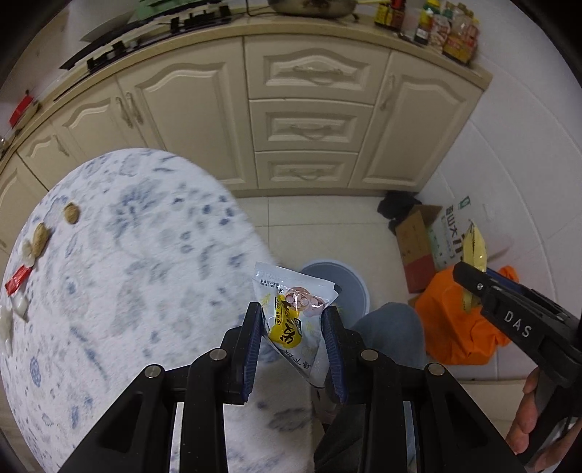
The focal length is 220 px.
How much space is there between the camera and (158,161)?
0.211m

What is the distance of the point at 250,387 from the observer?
73mm

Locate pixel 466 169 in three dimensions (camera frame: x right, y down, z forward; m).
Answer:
(0.681, -0.334, 0.635)

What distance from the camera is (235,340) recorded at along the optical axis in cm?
8.6

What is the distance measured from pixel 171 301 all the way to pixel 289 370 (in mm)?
101

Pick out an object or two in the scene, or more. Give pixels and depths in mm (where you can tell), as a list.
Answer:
- grey bin (337, 282)
- table (120, 277): 158 mm
- white snack packet (297, 320): 112 mm

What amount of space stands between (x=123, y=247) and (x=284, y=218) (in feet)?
2.779

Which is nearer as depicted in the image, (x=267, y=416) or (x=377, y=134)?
(x=267, y=416)

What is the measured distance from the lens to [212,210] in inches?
7.28

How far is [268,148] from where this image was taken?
747 mm

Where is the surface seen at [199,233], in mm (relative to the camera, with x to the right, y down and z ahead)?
(-76, -17, 176)

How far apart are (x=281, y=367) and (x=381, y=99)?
749 mm

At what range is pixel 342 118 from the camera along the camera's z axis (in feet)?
2.051

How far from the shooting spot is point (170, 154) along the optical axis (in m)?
0.216

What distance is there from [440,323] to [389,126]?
0.661 m

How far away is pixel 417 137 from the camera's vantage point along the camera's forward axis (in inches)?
26.47

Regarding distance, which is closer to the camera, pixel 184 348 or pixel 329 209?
pixel 184 348
